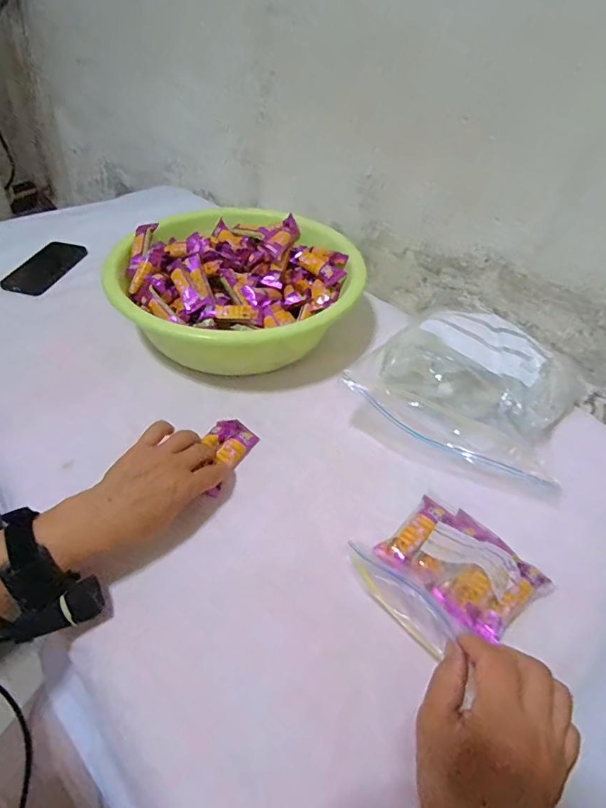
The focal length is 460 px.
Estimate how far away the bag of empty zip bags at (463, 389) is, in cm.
53.0
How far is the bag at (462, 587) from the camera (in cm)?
39.8
